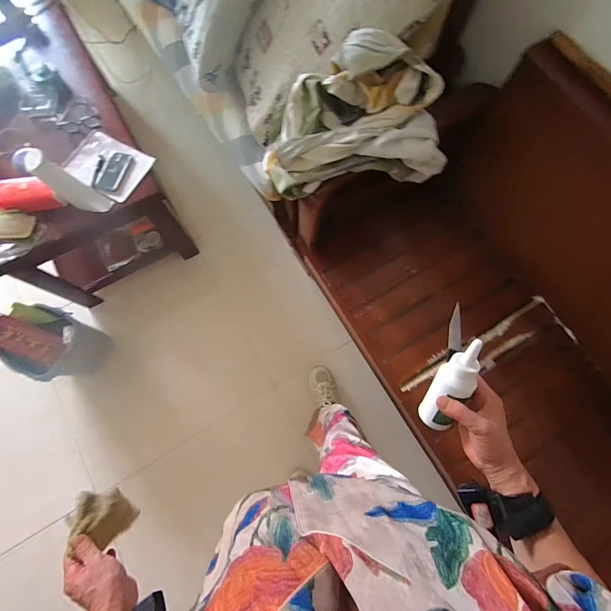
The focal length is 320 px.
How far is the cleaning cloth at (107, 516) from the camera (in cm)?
51.9
